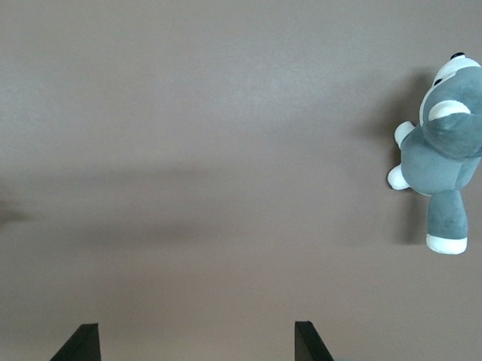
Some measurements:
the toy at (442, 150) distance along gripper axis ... 28.7 centimeters
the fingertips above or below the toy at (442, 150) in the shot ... below
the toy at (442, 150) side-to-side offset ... 31.3 centimeters right
